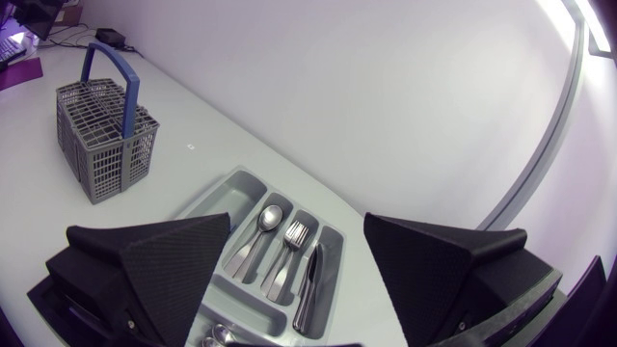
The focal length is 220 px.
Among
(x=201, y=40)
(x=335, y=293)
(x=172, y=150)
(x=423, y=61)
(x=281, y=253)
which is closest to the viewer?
(x=335, y=293)

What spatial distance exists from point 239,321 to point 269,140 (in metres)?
0.607

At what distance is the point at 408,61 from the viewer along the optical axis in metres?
0.549

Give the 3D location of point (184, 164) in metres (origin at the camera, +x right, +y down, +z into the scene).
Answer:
(-0.258, 0.005, 0.445)

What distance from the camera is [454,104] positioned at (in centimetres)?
54.7

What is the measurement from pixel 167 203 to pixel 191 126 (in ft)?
1.006

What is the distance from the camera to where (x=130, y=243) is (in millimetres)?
39

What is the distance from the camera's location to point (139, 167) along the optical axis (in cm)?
31.3

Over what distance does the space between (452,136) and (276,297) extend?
66.9cm

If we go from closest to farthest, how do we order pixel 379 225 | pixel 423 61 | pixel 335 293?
pixel 379 225 < pixel 335 293 < pixel 423 61

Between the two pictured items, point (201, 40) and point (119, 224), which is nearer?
point (119, 224)

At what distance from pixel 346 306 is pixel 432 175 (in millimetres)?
508

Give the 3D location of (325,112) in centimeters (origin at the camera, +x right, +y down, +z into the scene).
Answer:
(8.0, -15.7, 67.2)

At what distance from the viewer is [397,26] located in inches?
20.41

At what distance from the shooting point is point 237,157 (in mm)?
587

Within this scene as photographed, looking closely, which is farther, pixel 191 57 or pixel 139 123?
pixel 191 57

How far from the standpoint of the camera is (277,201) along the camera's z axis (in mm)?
457

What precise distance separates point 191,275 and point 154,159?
43.6cm

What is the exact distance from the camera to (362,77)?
0.606m

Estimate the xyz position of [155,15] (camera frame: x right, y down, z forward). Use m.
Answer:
(-0.682, -0.694, 0.694)

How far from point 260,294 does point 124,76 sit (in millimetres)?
346

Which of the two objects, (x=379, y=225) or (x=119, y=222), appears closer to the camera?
(x=379, y=225)

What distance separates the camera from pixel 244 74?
697 mm
